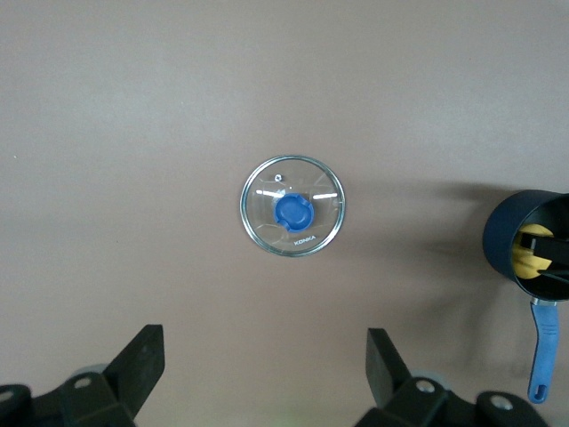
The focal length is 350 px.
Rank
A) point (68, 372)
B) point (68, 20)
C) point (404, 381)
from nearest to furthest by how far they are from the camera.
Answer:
1. point (404, 381)
2. point (68, 20)
3. point (68, 372)

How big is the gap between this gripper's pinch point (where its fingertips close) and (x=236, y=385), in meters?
0.55

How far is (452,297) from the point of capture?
0.62 metres

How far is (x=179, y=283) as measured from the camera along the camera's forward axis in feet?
1.98

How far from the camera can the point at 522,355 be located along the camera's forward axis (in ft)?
2.11

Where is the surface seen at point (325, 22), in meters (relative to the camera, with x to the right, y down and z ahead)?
(0.059, -0.298, 0.524)

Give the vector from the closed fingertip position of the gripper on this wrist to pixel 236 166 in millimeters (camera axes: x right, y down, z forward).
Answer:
(-74, -145, 401)

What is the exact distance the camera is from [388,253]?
0.60 meters

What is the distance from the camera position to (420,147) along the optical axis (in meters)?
0.56

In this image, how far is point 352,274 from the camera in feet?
1.99

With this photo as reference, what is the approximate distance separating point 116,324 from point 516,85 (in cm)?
78.8

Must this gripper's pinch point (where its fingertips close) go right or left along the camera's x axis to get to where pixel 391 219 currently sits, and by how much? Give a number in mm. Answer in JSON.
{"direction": "right", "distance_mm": 188}

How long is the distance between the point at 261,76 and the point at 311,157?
150 millimetres

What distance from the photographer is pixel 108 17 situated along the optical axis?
0.52 meters

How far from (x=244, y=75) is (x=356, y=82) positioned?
17.6 cm

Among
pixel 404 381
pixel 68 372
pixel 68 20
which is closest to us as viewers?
pixel 404 381

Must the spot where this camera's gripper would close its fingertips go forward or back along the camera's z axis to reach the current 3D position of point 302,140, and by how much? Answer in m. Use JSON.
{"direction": "forward", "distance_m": 0.394}

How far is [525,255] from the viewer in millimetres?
539

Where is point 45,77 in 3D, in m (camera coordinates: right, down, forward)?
(-0.376, -0.217, 0.532)

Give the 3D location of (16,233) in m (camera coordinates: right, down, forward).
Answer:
(-0.460, 0.027, 0.580)

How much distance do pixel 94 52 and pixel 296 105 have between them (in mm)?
321

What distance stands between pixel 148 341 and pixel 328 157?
47.1cm

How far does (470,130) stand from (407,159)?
0.368 ft

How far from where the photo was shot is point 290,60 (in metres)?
0.53

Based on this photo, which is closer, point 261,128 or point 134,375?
point 134,375

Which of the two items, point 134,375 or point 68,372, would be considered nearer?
point 134,375
